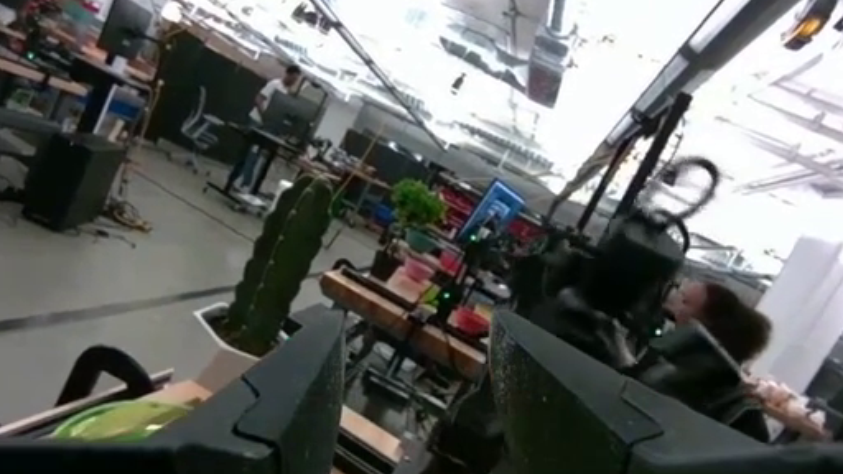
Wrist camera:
Question: how far forward along the gripper's pointing direction is the green plates at <127, 422> relative to the finger tips
Answer: 19.0 centimetres.

Question: L/R offset to the green plates at <127, 422> from the tips?
Answer: Left: 17.4 centimetres.

Question: In the hand cam, gripper up or down to aim squarely at the green plates at <127, 422>?
Answer: Down.

